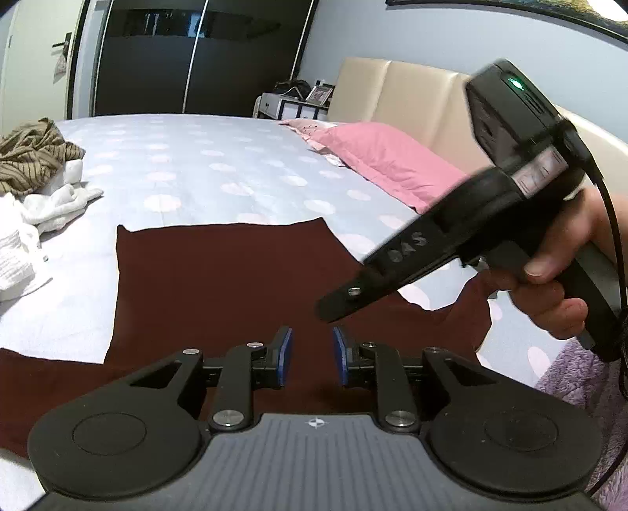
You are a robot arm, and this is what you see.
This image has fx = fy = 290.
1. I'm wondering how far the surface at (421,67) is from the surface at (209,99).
Approximately 173.7 centimeters.
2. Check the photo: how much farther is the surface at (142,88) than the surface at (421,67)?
Looks like 62.6 centimeters.
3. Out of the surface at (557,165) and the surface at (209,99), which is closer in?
the surface at (557,165)
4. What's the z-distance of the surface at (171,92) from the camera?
Around 185.8 centimeters.
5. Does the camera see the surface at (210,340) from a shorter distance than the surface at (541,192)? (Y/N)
N
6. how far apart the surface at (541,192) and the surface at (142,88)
The distance is about 257.5 centimeters.
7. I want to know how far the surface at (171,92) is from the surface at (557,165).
I'd say 255.3 centimeters.
